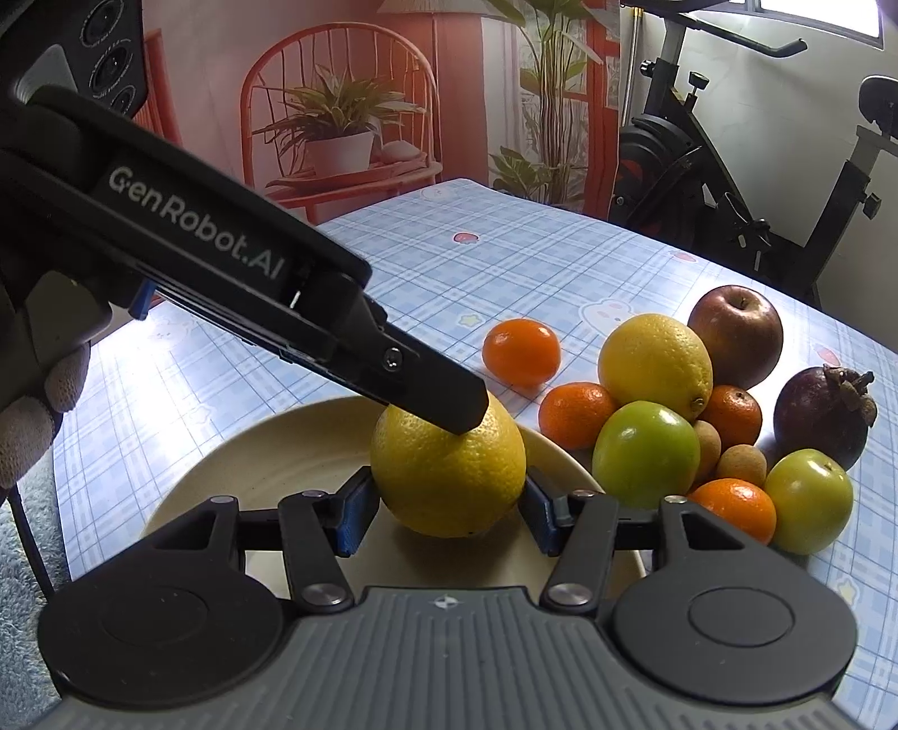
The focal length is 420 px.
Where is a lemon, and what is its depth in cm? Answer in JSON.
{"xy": [441, 482], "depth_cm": 11.3}
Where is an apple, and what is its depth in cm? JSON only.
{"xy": [740, 328], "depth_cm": 17.9}
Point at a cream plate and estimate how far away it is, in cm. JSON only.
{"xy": [310, 447], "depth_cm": 18.7}
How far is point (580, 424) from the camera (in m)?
0.174
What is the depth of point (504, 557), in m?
0.149
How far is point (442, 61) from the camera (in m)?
0.694
